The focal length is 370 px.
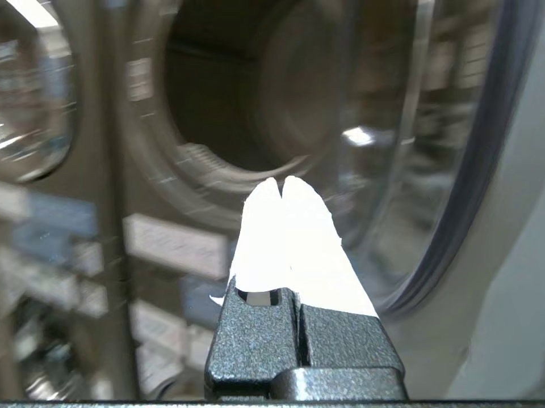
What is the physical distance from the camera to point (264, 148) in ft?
4.496

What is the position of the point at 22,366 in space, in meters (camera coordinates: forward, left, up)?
(1.403, 0.995, -0.646)

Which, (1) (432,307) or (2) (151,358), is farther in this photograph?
(2) (151,358)

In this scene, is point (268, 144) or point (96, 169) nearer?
point (96, 169)

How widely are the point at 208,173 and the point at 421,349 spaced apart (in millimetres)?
510

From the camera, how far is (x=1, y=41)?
0.967 m

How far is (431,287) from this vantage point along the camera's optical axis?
602mm

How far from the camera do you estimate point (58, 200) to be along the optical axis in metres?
0.994

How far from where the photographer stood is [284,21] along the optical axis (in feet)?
4.041

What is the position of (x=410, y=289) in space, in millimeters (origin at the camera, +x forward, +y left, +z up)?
(627, -226, -142)

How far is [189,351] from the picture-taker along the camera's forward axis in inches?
35.00

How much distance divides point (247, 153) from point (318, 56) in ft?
1.307

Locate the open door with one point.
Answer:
(453, 170)

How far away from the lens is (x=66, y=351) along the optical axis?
121.5cm

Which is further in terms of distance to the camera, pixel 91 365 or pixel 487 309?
pixel 91 365

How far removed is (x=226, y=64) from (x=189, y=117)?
1.126 feet

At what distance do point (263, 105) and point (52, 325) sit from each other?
41.71 inches

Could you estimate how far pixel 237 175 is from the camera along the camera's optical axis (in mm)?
734
